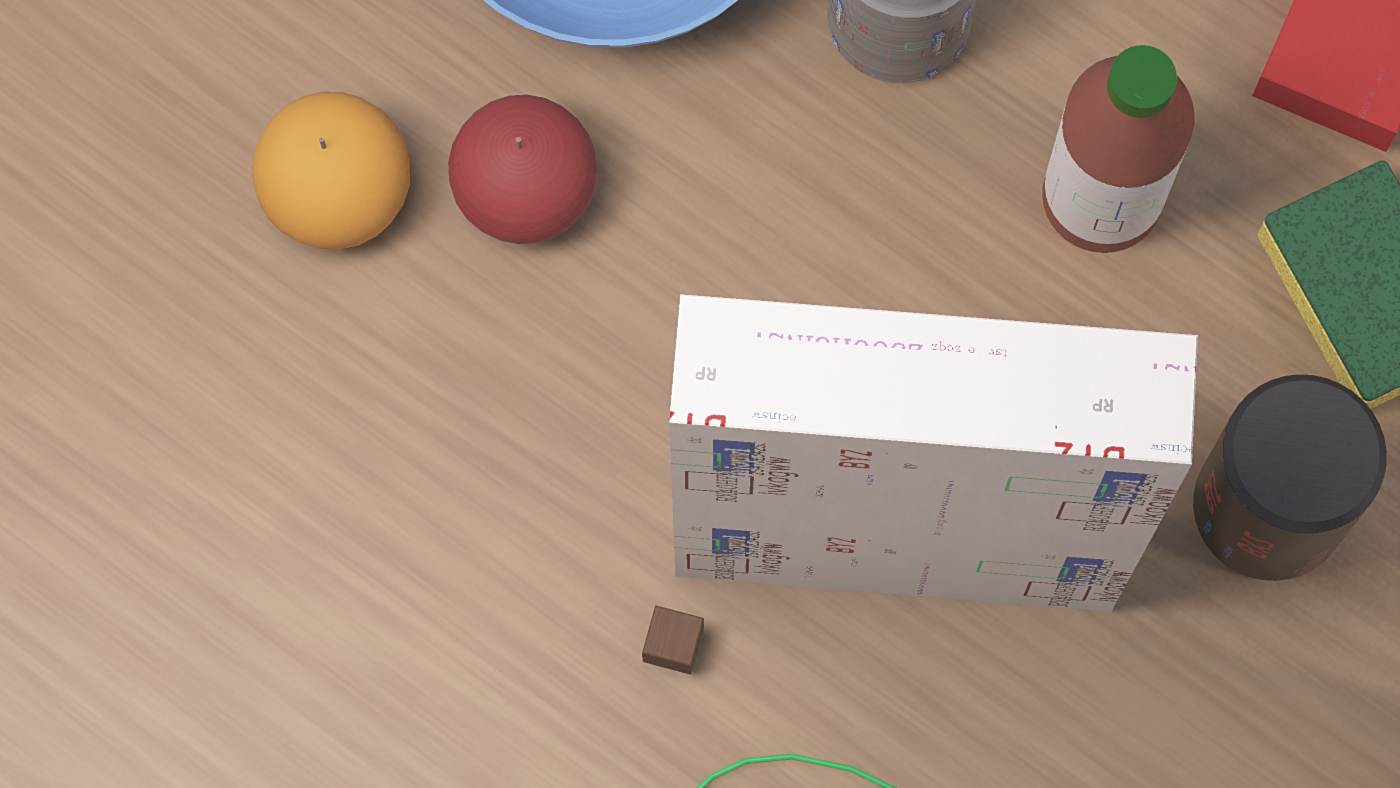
Is distance camera to the can @ <1289, 477> smaller than 2 feet? (yes/no)
no
Give me the range from the camera to the box @ <923, 450>.
It's 4.7 feet away.
If you measured straight from the bottle @ <1118, 150> to the block @ <673, 639> with a ruler, what would you get?
Best guess: 1.0 feet.
Please tell me the depth of the bottle @ <1118, 150> as seen from the camera.
Looks like 5.3 feet.
